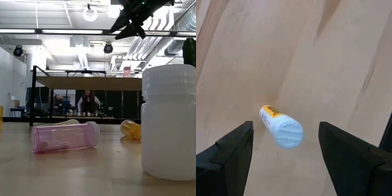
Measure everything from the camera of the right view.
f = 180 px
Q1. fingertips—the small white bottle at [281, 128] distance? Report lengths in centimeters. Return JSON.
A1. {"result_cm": 0.5}

